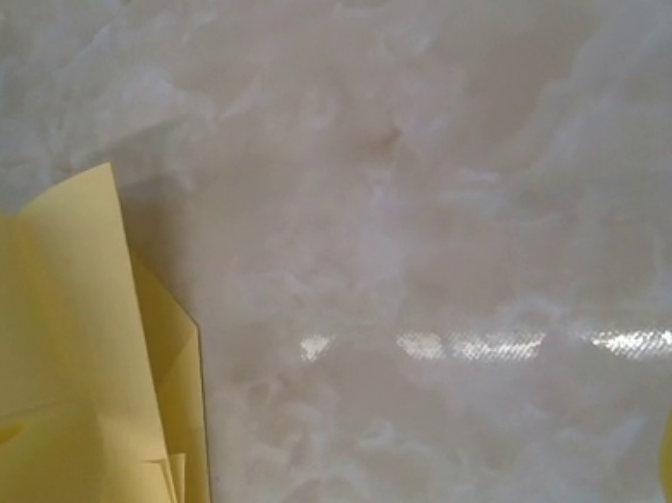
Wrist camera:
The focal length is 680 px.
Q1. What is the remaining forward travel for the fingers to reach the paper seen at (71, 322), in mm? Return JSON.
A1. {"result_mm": 117}

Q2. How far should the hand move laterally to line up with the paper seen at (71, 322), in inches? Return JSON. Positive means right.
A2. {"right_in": -4.1}

